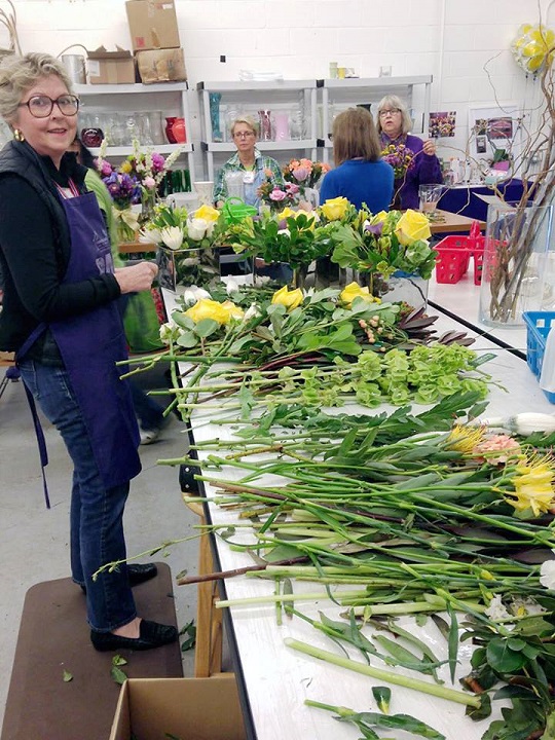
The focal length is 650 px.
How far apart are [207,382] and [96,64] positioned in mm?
4186

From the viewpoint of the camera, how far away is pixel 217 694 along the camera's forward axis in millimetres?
1396

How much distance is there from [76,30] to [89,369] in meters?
4.50

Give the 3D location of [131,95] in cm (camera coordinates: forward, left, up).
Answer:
(530, 120, 225)

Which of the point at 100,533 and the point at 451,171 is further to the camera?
the point at 451,171

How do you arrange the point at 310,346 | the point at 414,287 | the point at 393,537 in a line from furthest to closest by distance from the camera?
the point at 414,287, the point at 310,346, the point at 393,537

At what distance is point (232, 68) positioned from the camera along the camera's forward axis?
547 centimetres

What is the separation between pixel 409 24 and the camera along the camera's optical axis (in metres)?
5.72

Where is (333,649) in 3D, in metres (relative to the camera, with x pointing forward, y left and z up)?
(0.79, -0.07, -0.34)

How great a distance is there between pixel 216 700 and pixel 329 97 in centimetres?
530

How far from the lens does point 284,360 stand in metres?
1.50

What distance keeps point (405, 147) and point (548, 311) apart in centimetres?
318

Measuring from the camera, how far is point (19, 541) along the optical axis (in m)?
2.59

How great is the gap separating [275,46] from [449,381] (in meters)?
5.01

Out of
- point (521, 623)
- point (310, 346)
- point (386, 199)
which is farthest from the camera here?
point (386, 199)

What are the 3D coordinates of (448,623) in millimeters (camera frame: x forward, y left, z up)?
(817, -216, -319)

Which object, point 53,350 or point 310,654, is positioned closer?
point 310,654

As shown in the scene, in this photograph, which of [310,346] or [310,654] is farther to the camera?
[310,346]

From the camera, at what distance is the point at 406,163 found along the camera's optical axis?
407 cm

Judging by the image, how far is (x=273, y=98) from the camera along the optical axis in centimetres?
561

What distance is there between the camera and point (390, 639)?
791mm

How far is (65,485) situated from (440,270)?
76.1 inches

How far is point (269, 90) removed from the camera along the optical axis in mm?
5539
